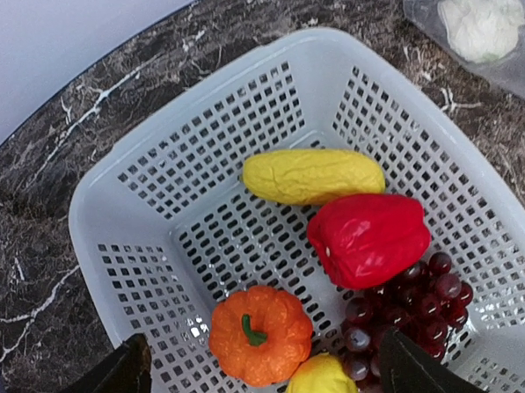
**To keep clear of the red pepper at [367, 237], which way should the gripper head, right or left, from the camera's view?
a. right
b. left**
b

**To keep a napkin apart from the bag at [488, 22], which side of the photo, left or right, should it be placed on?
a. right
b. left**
b

